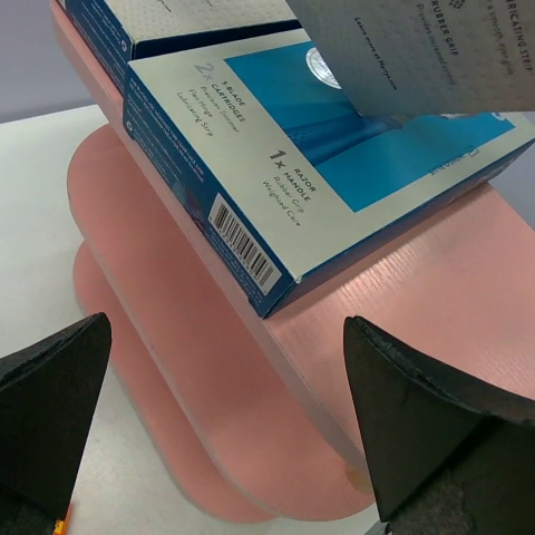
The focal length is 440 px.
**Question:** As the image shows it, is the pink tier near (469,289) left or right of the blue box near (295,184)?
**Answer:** right

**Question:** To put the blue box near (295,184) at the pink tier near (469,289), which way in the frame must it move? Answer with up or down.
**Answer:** down

